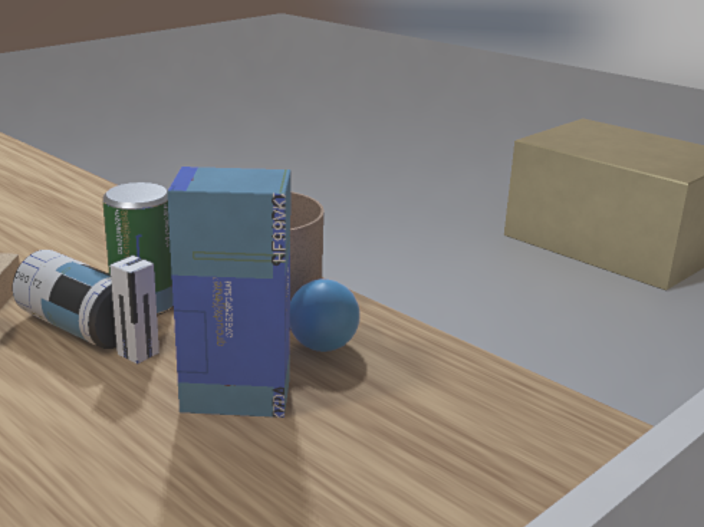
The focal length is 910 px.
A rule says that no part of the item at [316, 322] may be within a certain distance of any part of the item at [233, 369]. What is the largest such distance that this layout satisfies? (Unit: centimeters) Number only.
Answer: 3.7
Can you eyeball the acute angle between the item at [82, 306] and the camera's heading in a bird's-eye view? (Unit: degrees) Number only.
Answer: 55
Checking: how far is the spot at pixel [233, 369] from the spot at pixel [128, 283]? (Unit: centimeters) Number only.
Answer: 13.2
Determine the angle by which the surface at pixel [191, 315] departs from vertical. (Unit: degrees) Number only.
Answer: 0
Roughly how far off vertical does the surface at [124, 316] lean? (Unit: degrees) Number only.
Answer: 0
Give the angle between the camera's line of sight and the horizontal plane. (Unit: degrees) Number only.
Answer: 24
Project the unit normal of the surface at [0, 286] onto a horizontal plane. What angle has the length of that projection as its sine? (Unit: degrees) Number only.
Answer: 89
